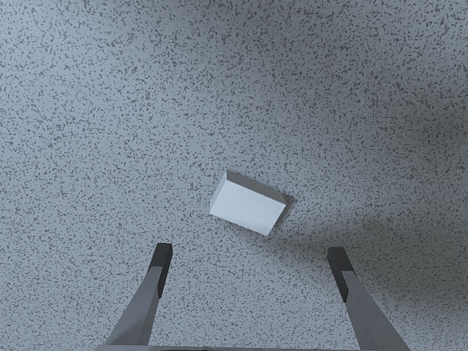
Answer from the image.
Assess if pixel x=309, y=119 is at a larger distance from the camera than pixel x=119, y=256. True or false?
false
Is the block at pixel x=246, y=203 nearer than 10 cm to the camera or not? True or false?
false
If I'm looking through this camera, how far away is pixel x=461, y=282, in cm? No need to be exact.
About 26 cm.
depth from camera for pixel x=182, y=335
Report lengths in cm. No need to be exact.
Its depth is about 27 cm.
How far away from the viewer does pixel x=150, y=170 sit, in cm? No need to be exact.
Depth: 21 cm.
How far back from pixel x=32, y=202 is pixel x=449, y=304 along the optical axis, in cm? No need to be exact.
5 cm farther.
